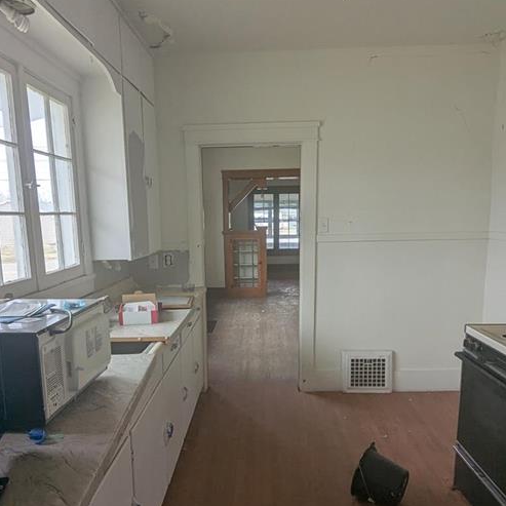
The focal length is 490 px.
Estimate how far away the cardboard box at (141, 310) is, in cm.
291.9
